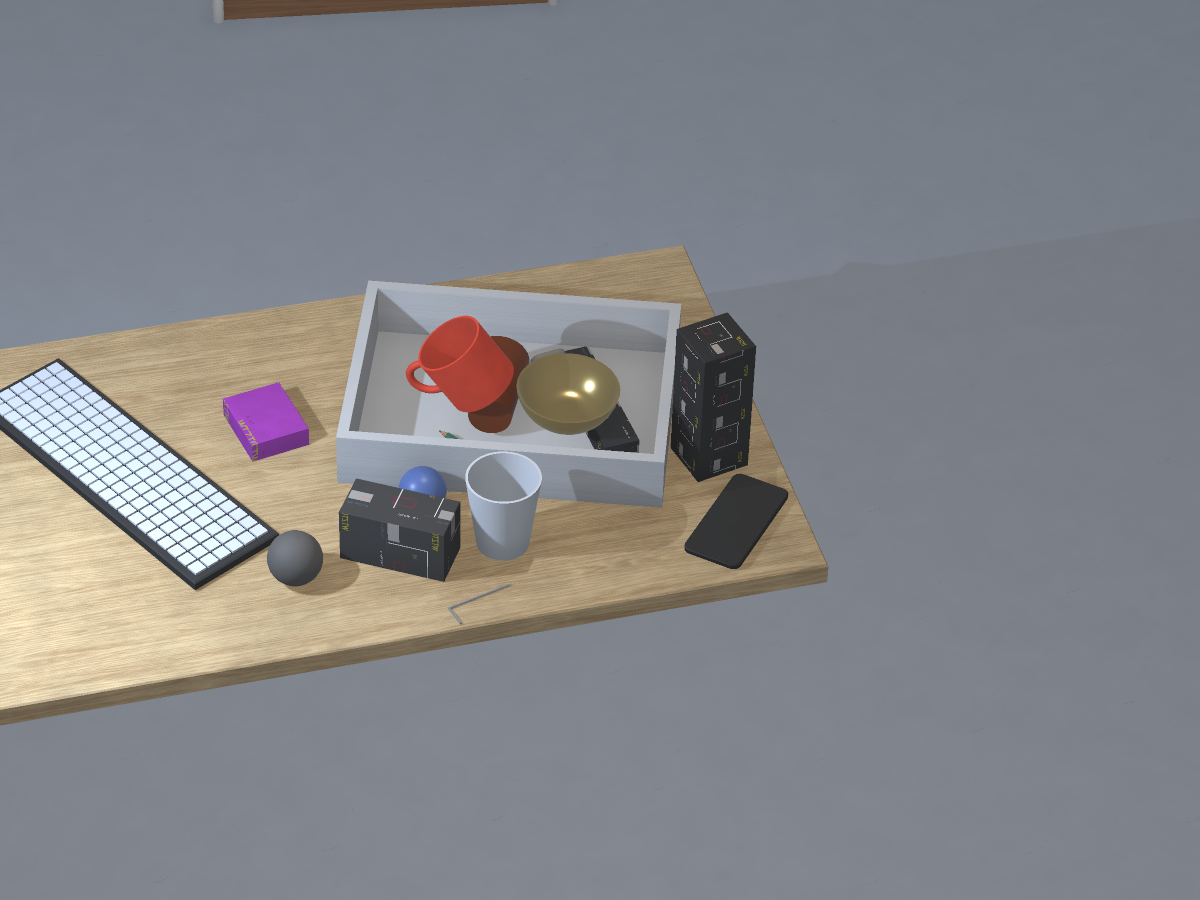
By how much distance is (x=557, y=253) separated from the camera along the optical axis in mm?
5843

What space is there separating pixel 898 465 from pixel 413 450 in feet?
3.913

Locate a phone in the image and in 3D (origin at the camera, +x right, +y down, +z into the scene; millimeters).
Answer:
(736,521), at (166, 87, 4512)

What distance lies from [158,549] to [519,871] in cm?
75.6

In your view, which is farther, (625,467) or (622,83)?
(622,83)

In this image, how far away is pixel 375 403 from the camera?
4662 mm

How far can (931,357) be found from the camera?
5680 mm

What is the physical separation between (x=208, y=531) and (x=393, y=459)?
243 millimetres

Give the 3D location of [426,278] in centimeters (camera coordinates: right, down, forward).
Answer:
(-27.1, -26.8, 578.9)

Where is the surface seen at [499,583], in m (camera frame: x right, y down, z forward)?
(-0.120, 0.159, 4.433)

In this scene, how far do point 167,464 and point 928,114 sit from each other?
6.560 ft

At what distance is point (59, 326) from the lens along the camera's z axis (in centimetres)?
568.2

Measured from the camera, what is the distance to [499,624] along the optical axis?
438.7 cm

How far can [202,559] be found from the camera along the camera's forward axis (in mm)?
4426

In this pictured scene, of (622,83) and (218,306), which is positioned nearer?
(218,306)

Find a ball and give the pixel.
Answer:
(295,558)

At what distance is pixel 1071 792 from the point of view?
197.65 inches

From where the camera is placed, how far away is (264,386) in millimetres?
4642

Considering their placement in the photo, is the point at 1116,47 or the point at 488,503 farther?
the point at 1116,47
